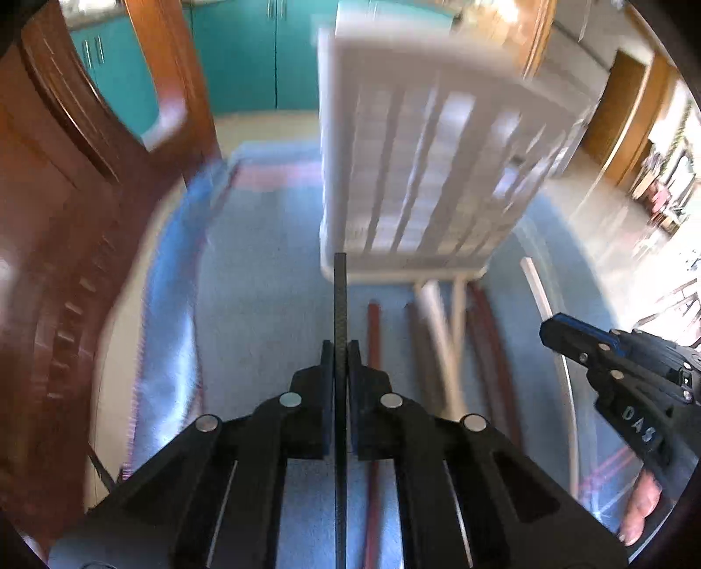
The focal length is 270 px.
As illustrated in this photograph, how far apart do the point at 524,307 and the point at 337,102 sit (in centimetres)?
19.5

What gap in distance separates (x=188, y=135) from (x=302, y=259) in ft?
0.446

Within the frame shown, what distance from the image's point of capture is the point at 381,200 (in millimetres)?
131

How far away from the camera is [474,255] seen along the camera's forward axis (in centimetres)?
17.6

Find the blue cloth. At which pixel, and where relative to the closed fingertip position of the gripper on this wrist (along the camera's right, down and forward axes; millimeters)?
(262,306), offset (-49, -19, 36)

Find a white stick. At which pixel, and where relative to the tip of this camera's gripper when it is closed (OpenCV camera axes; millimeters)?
[543,301], offset (174, -18, 49)

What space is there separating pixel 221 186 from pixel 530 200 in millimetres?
239

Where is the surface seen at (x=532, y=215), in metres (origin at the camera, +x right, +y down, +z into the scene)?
(0.209, -0.073, 0.230)

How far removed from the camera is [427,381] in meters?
0.145

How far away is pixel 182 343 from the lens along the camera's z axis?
0.142m

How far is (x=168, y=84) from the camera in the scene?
13.2 centimetres

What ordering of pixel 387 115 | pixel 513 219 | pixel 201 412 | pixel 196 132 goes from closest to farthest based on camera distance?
pixel 387 115, pixel 201 412, pixel 513 219, pixel 196 132

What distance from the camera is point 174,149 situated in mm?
148

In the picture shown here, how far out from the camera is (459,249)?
168mm

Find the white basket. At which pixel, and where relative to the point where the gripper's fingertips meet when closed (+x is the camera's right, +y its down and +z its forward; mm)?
[420,174], offset (39, -86, -13)

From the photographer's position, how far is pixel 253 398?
135 mm

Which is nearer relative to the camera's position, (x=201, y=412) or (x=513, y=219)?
(x=201, y=412)

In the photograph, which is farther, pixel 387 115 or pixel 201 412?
pixel 201 412

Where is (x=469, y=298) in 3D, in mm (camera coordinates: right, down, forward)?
(96, 12, 181)

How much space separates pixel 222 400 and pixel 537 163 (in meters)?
0.218
